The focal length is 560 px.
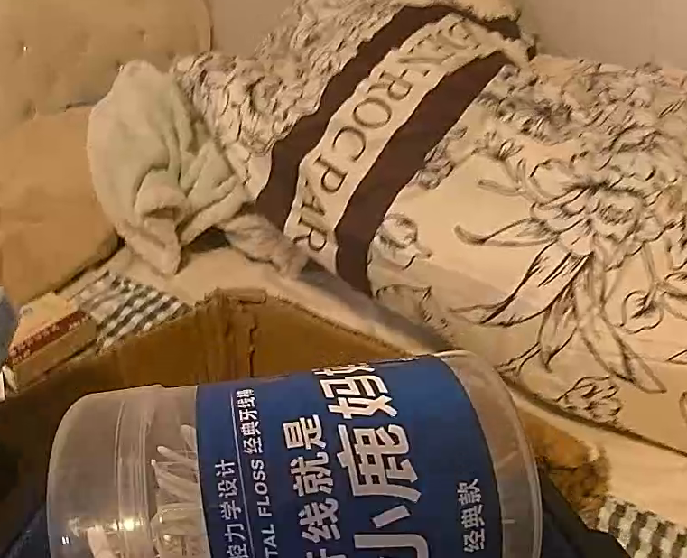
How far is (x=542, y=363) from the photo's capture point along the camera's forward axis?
422mm

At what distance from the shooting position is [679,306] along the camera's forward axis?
0.38m

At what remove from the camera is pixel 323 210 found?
1.603 feet

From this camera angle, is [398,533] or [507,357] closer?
[398,533]

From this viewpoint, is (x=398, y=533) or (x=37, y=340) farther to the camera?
(x=37, y=340)

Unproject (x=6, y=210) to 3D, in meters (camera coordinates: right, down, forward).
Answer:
(-0.379, -0.083, 0.548)

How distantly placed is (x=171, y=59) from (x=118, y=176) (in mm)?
1018

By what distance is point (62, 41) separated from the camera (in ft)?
3.84

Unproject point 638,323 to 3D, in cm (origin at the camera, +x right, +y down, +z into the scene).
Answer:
(22.7, 3.1, 38.5)

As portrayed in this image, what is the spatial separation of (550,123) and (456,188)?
0.12m

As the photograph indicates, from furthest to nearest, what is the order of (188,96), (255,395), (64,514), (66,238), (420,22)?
(188,96) → (66,238) → (420,22) → (255,395) → (64,514)

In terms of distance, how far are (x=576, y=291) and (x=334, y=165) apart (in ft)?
0.75

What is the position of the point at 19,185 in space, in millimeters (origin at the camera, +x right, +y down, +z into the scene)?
(-384, -118, 581)

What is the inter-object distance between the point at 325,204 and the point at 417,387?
39.5 centimetres

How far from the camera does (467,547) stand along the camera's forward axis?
8.6cm

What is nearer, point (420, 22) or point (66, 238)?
point (420, 22)

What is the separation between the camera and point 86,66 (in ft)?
4.07

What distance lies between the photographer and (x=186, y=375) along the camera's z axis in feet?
0.99

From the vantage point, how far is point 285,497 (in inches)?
3.33

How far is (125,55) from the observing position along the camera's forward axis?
1.33 m

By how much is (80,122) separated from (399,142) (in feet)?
1.58

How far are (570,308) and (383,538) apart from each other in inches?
14.25

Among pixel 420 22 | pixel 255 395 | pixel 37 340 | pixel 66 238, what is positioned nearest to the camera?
pixel 255 395
